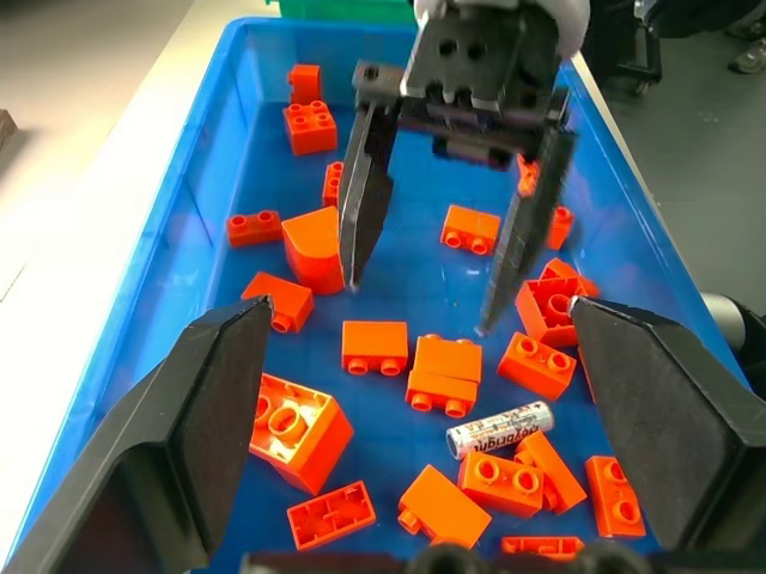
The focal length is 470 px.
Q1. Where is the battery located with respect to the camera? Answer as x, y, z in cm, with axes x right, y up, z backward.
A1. [4.3, -5.8, -18.9]

